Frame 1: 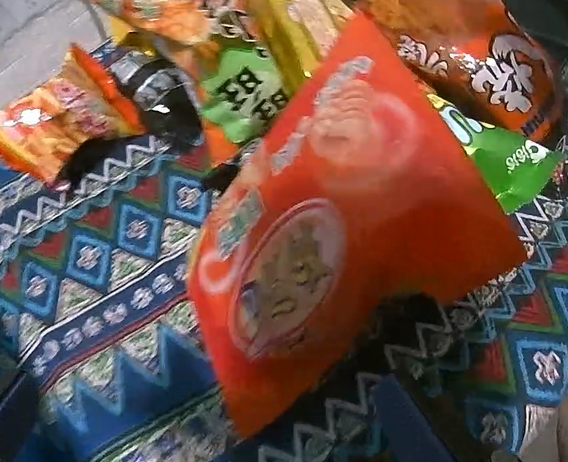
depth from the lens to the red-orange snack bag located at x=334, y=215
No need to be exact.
5 in
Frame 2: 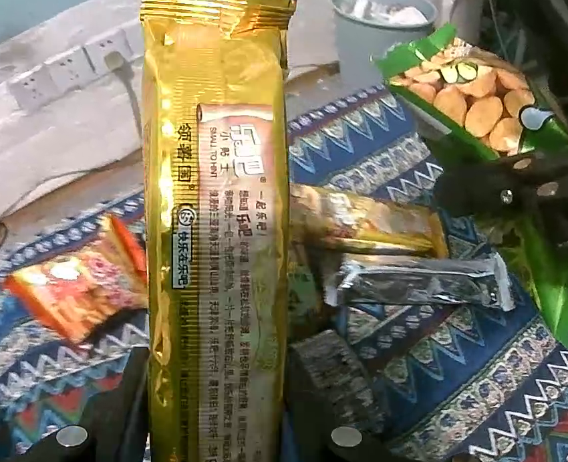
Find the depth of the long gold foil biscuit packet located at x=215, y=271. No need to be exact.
3 in
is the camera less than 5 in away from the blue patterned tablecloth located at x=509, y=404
nope
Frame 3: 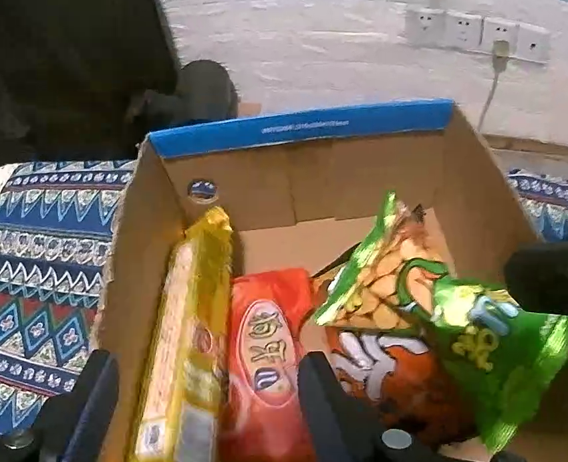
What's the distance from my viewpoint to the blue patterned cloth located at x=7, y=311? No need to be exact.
12 in
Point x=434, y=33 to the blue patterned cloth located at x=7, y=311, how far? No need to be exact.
34 in
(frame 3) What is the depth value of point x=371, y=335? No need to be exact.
8 in
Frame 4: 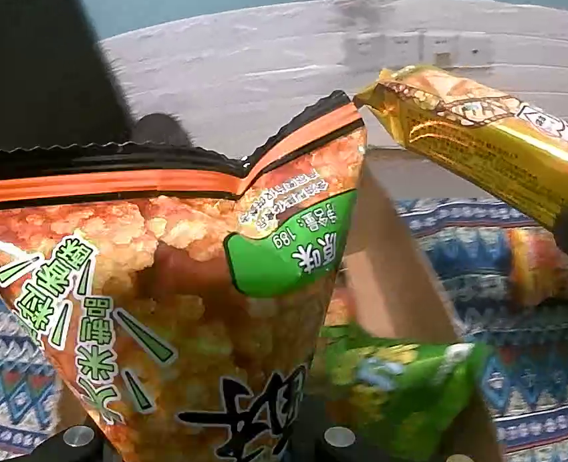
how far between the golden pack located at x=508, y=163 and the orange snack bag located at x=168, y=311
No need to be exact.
5 in
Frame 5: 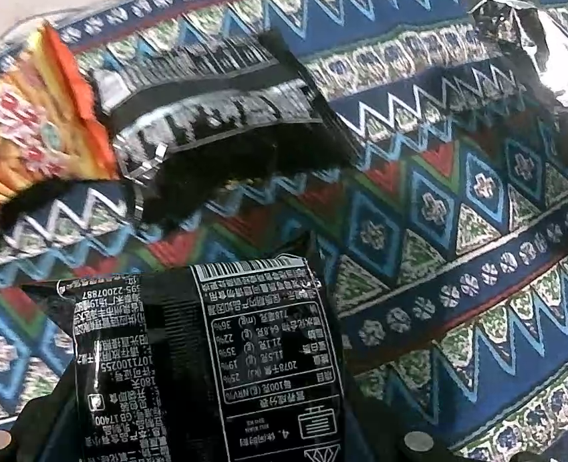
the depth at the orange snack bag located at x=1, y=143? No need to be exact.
5 in
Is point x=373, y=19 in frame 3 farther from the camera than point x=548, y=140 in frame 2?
yep
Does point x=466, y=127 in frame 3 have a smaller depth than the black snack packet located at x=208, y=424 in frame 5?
nope
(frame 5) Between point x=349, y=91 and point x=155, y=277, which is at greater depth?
point x=349, y=91
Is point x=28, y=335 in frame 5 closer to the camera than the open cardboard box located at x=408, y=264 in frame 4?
yep
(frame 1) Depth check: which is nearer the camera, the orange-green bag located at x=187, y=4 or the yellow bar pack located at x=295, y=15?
the orange-green bag
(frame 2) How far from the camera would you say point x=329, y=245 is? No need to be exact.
12 in
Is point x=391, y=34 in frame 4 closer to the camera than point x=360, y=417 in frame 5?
nope
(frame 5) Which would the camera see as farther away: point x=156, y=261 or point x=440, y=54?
point x=440, y=54
